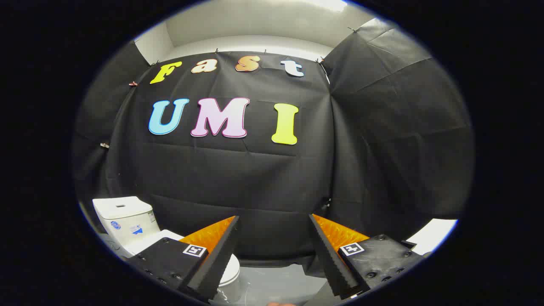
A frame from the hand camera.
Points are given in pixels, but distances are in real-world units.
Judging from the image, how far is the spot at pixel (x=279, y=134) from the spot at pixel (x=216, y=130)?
15.6 in

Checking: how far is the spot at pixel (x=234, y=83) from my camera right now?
35.8 in

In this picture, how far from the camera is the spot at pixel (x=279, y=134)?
34.2 in

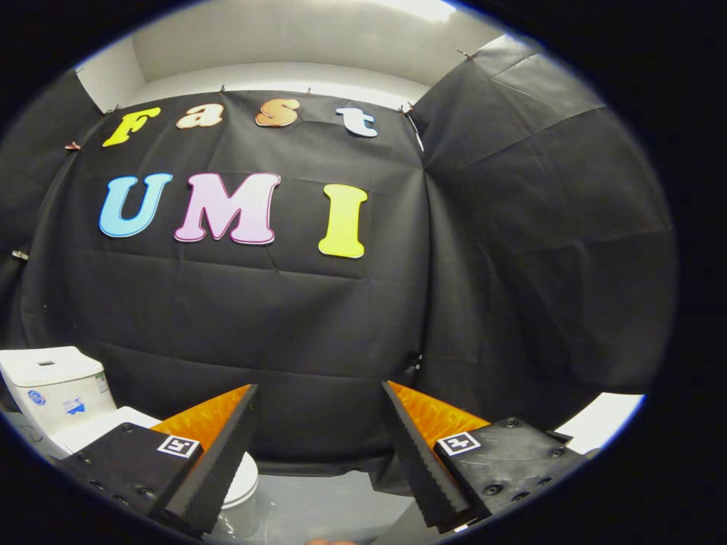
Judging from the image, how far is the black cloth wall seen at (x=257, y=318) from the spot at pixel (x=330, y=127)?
42.6 in

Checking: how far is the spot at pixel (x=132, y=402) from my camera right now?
18.0 in

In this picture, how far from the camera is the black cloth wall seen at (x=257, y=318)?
28.6 in

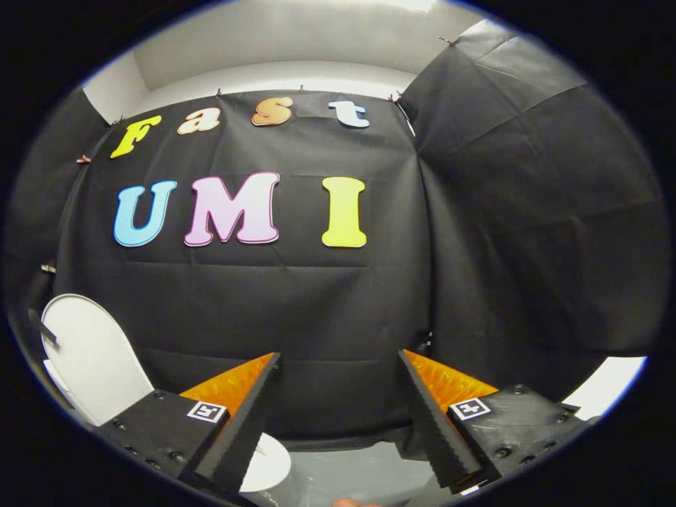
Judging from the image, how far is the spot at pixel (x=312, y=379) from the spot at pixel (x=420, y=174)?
42.5 in

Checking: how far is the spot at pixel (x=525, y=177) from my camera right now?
20.3 in

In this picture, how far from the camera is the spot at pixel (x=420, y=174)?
38.3 in

